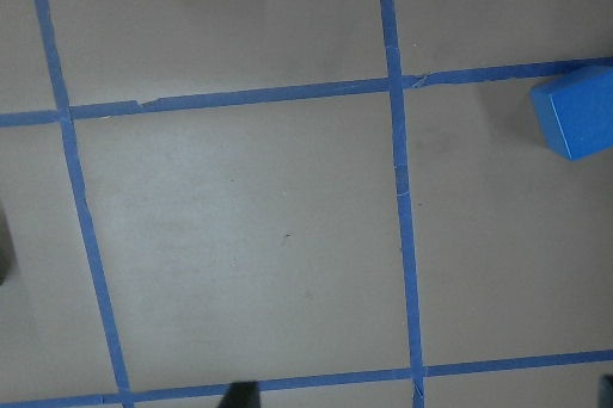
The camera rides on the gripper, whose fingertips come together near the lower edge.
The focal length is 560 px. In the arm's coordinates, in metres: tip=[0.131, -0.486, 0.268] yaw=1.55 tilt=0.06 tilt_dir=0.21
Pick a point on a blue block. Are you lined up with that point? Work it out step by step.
Blue block: pixel (586, 116)
Spot straight below the gripper: (395, 203)
Gap right in the picture ≈ 0.126 m
Gap up in the picture ≈ 0.067 m
Picture right, in the arm's axes = (cos(yaw), sin(yaw)) = (cos(1.55), sin(1.55)) = (0.021, 1.000)
Picture up, in the arm's axes = (-sin(yaw), cos(yaw)) = (-1.000, 0.021)
Move = gap right * picture right + gap up * picture up = 0.126 * (0.021, 1.000) + 0.067 * (-1.000, 0.021) = (-0.064, 0.127) m
New position = tip + move = (0.131, -0.486) + (-0.064, 0.127) = (0.067, -0.359) m
Length of the move = sqrt((-0.064)^2 + 0.127^2) = 0.142 m
Lined up (within 0.02 m)? 0.142 >= 0.02, so no
